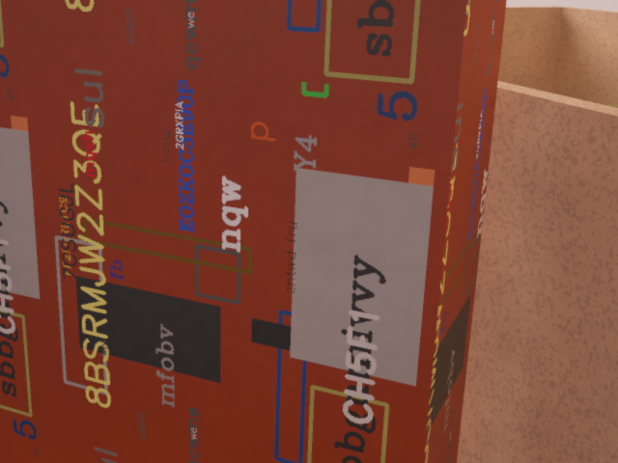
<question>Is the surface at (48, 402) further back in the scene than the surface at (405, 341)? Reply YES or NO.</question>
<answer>YES</answer>
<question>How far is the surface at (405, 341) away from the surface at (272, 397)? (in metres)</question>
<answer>0.055 m</answer>
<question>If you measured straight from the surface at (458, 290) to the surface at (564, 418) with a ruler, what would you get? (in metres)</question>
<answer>0.062 m</answer>
